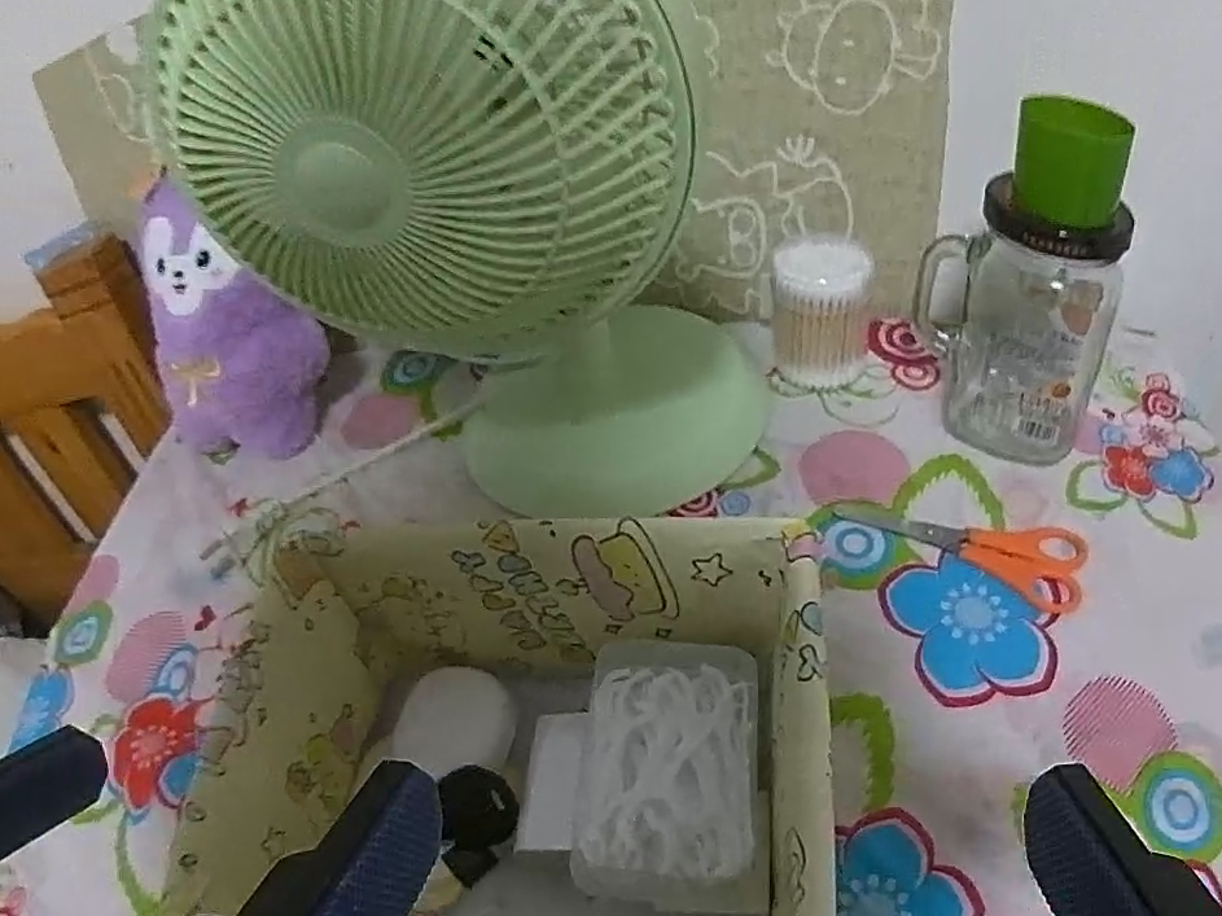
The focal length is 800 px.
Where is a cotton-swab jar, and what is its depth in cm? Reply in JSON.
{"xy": [822, 310], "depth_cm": 40.9}
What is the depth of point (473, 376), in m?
0.482
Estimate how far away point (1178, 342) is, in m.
0.510
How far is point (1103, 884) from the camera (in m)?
0.085
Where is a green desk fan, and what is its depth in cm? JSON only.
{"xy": [426, 93], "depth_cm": 18.6}
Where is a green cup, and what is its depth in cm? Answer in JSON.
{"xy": [1073, 166], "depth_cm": 28.4}
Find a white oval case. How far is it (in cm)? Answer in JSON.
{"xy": [459, 718], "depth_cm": 28.5}
